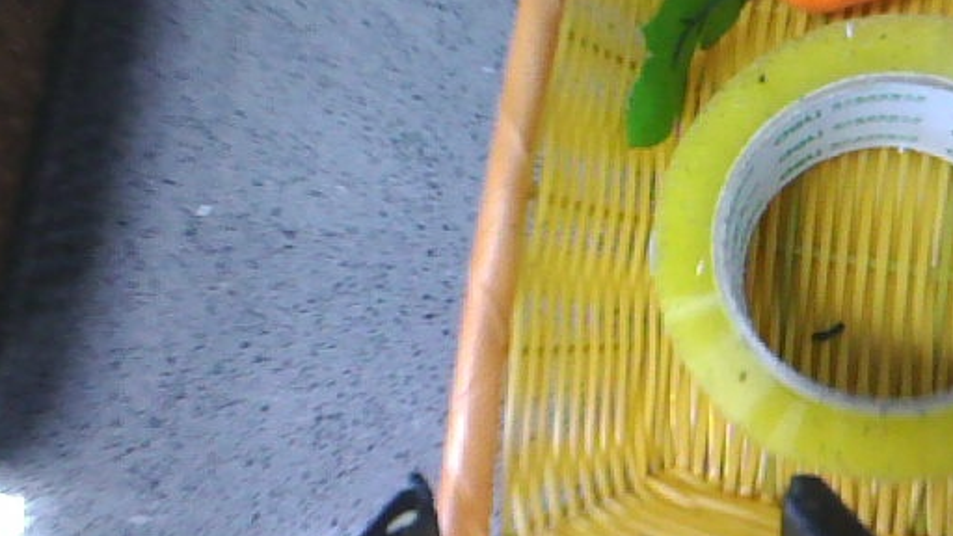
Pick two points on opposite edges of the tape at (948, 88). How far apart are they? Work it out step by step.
Physical size: about 11.2 cm
Edge pixels: (902, 17), (902, 477)
Apparent size = 477 - 17 = 460 px
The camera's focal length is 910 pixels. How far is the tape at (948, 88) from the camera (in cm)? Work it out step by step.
Depth = focal length * physical size / apparent size = 910 * 11.2 / 460 = 22.2 cm
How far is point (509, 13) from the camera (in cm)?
32.3
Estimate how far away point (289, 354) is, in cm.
32.3
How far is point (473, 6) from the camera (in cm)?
32.8
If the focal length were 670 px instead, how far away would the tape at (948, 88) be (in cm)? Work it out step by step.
Depth = focal length * physical size / apparent size = 670 * 11.2 / 460 = 16.3 cm
